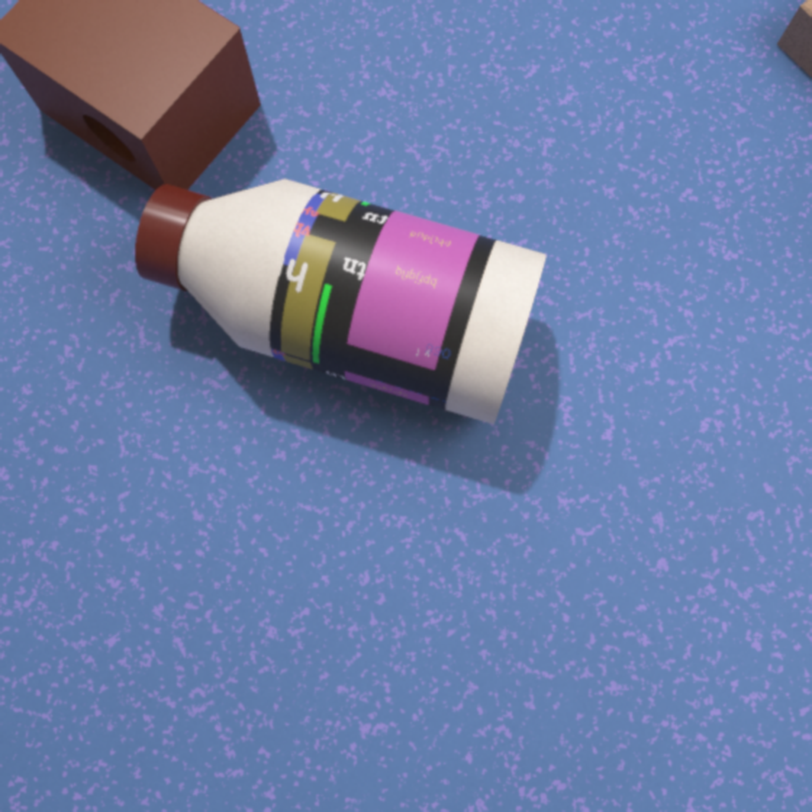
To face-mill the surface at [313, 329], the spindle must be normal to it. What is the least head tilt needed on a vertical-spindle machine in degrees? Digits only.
51
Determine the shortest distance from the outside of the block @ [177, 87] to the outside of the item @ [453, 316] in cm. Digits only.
1.1
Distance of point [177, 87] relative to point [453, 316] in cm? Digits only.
11.3
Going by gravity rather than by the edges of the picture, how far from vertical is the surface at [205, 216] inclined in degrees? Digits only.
57
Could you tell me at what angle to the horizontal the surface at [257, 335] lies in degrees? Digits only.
72
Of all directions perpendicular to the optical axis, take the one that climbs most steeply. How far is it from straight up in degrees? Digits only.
75
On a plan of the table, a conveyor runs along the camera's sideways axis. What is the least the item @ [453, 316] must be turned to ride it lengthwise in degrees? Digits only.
18
